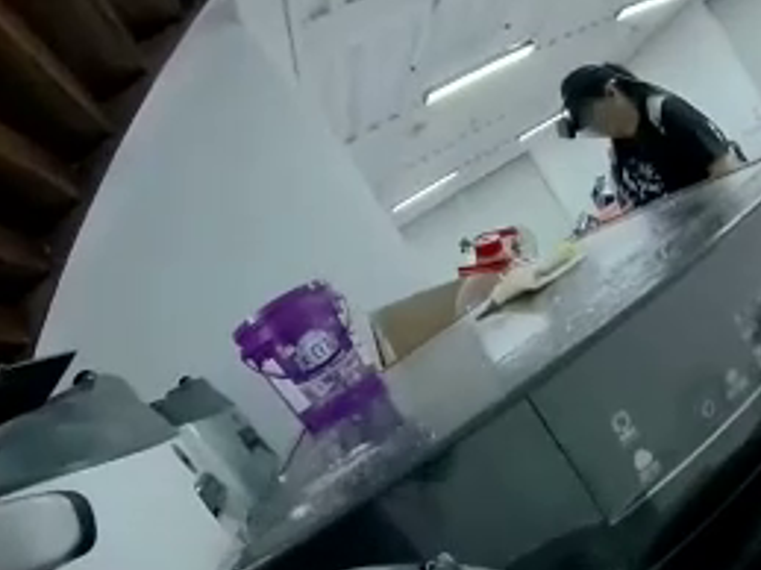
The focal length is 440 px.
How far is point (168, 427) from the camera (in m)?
0.61
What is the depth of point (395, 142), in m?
4.15
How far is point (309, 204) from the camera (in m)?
1.60
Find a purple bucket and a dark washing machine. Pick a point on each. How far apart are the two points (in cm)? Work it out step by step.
Purple bucket: pixel (298, 342), depth ≈ 57.0 cm
Dark washing machine: pixel (709, 430), depth ≈ 23.2 cm
Difference in the image plane ≈ 33.6 cm
Depth difference = 57.0 - 23.2 = 33.8 cm
Straight-line distance = √(difference in the image plane² + depth difference²) = √(33.6² + 33.8²) = 47.7 cm
